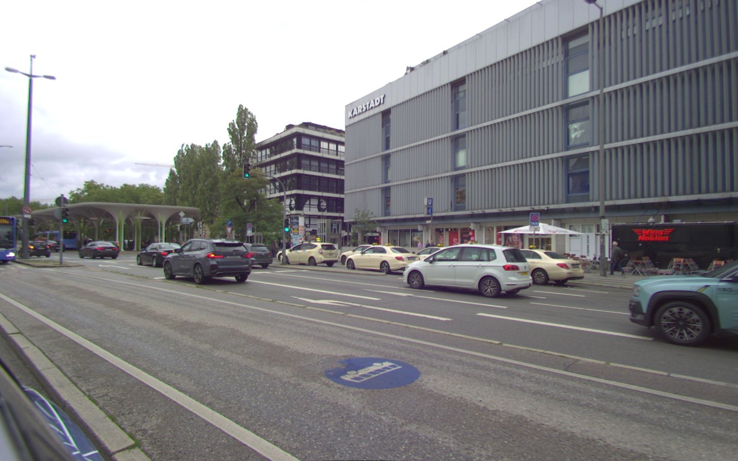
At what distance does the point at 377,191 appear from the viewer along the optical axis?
48.4m

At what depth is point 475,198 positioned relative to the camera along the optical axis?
3686 centimetres

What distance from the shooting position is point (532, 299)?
11.3m

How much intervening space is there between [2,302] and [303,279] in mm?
9989

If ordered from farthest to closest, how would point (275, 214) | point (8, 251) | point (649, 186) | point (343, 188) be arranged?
point (343, 188)
point (275, 214)
point (649, 186)
point (8, 251)

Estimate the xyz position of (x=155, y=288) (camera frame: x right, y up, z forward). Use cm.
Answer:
(-636, -176, 1170)

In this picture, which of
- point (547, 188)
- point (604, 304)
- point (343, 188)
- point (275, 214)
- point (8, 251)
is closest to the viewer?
point (604, 304)

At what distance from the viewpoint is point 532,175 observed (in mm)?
31738

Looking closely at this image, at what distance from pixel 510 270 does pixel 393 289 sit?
4.07 meters

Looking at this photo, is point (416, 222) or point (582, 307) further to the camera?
point (416, 222)

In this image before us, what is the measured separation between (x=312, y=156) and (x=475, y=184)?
4009 cm

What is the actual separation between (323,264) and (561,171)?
20000 millimetres

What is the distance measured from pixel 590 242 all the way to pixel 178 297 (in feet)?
98.4

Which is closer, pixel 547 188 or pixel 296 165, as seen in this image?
pixel 547 188

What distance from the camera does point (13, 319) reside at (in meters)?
6.80

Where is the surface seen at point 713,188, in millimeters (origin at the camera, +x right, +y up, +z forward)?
(21078, 2379, 23106)

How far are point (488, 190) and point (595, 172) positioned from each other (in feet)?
29.7

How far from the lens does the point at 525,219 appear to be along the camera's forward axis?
3303 cm

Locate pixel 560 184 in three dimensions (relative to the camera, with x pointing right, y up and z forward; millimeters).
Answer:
(15420, 3380, 29905)

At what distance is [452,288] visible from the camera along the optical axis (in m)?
12.2

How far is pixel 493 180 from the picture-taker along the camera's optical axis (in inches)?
1368

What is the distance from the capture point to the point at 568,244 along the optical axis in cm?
3105

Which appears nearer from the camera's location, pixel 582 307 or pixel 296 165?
pixel 582 307
